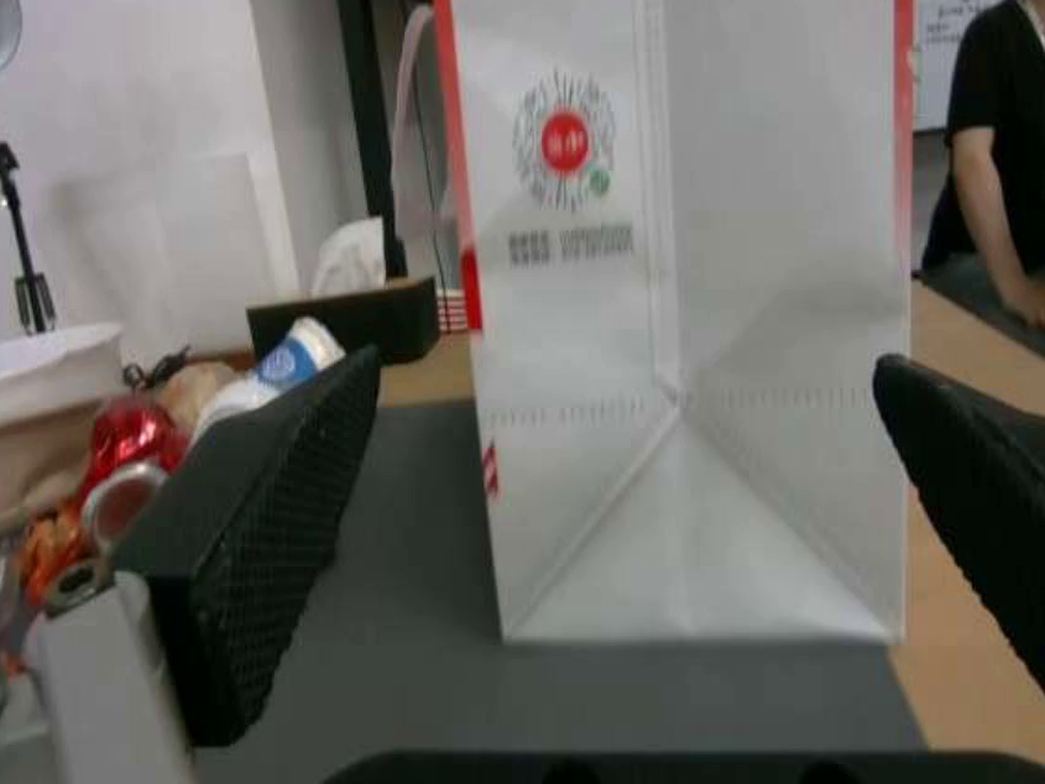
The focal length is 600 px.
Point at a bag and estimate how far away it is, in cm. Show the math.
Location: (683, 302)
Edges: (477, 271), (907, 264)
Size in the image = sqrt((907 - 477)^2 + (271 - 264)^2) = 430 px
Real size ≈ 18.1 cm
Distance from the camera = focal length * real size / size in the image = 600 * 18.1 / 430 = 25.3 cm
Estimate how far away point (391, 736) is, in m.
0.287
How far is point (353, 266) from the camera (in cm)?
79.6
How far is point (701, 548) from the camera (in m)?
0.290
